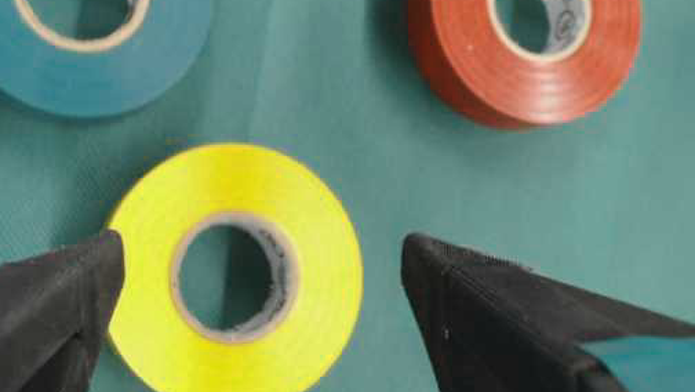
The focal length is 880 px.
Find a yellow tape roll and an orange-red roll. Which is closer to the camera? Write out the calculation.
Yellow tape roll: pixel (251, 367), depth ≈ 23.8 cm
Orange-red roll: pixel (504, 87), depth ≈ 26.5 cm
Compare the depths: 23.8 < 26.5
Answer: yellow tape roll
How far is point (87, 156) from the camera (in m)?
0.249
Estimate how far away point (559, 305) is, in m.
0.115
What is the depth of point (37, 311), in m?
0.119
